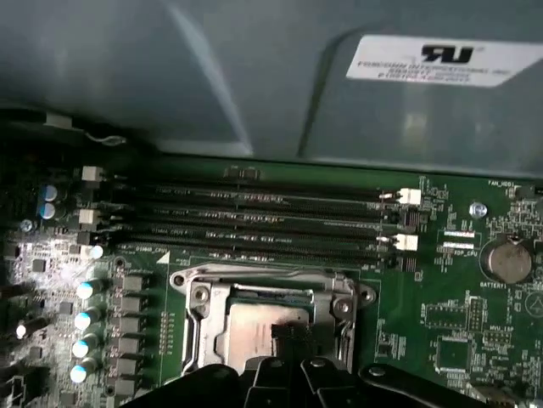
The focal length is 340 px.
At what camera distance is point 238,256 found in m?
0.169

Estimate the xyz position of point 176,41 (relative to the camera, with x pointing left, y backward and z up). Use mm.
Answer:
(18, -63, 32)

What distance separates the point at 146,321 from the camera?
171mm

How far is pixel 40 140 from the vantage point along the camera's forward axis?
6.40 inches

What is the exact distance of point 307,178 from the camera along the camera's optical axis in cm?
16.8

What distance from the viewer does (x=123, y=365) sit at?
0.539 ft

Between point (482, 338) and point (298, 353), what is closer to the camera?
point (298, 353)

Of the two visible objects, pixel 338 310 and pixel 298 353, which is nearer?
pixel 298 353

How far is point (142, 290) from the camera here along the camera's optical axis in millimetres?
169

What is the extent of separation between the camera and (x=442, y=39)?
5.1 centimetres

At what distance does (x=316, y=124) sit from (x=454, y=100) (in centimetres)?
3.9

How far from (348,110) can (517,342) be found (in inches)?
6.16

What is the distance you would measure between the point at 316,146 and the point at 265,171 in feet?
0.137

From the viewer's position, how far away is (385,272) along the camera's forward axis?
0.548 ft

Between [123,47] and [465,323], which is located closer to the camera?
[123,47]

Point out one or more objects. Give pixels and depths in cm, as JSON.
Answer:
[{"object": "cpu", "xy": [255, 333], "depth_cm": 16.1}]

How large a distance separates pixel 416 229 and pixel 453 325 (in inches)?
2.03

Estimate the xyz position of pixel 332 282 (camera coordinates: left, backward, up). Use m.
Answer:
(-0.030, -0.165, -0.036)
